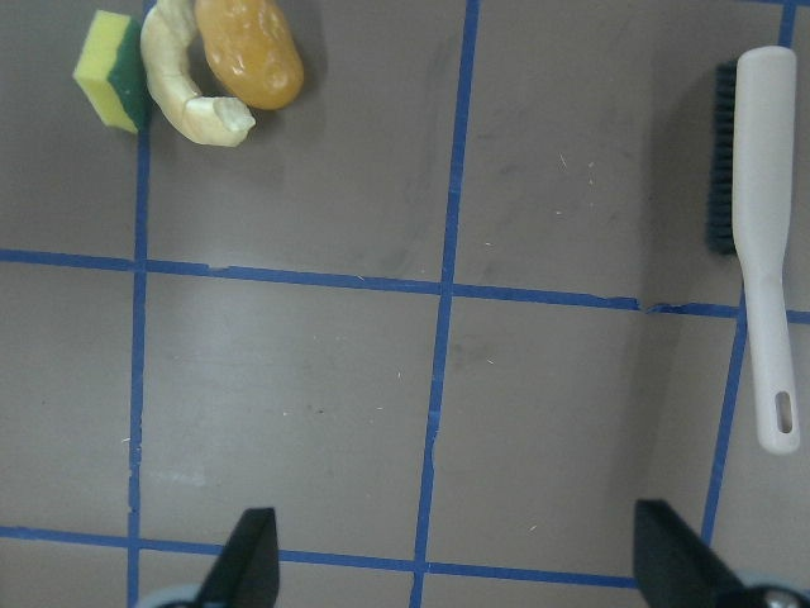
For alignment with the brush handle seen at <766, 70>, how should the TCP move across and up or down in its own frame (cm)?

right by 22.6 cm and up by 19.1 cm

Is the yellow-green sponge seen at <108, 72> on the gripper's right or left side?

left

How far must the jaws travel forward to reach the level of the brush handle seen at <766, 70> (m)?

approx. 0.255 m

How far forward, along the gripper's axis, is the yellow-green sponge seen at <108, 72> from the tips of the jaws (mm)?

approx. 256 mm

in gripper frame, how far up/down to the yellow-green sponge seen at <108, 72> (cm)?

up by 19.1 cm

